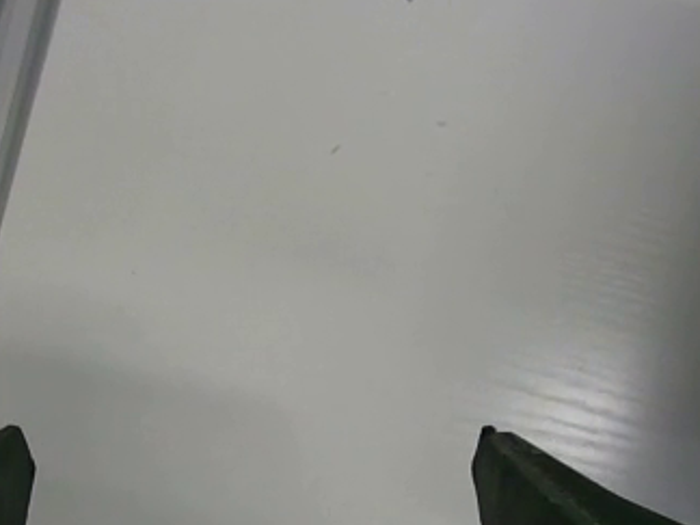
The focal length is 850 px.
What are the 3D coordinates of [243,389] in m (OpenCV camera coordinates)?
(-0.041, 0.049, 0.318)

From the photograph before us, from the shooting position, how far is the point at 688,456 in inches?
12.28

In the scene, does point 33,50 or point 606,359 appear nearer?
point 606,359

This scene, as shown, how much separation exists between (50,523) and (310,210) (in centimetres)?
15.7

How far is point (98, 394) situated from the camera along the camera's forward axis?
318 mm

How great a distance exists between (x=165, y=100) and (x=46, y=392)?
124 mm

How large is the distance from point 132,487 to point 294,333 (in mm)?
85

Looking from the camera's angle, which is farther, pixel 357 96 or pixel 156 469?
pixel 357 96

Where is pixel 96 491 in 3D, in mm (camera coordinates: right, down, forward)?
(-97, 88, 312)

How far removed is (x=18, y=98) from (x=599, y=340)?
9.70 inches

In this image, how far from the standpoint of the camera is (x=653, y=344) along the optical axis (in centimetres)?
31.9

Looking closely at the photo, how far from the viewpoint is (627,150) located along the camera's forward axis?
331mm

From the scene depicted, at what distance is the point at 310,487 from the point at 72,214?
14.1 centimetres

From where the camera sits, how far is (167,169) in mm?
333

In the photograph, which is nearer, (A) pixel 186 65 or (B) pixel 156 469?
(B) pixel 156 469

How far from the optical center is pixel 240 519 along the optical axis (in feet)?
1.017

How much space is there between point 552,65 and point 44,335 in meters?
0.222

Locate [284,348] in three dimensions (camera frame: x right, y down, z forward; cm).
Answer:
(-2.5, 3.3, 32.1)

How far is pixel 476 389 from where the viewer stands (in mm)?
317

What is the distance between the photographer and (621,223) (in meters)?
0.326

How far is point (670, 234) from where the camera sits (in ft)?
1.067
